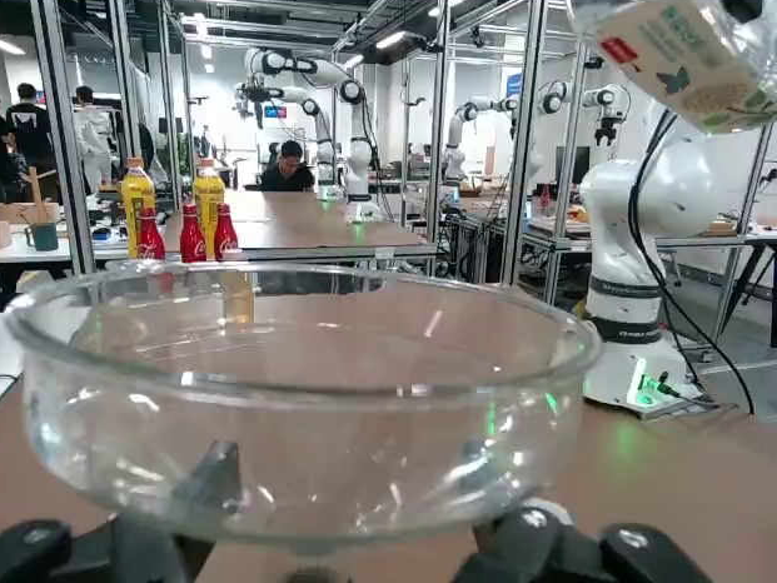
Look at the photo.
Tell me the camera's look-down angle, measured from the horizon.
17 degrees
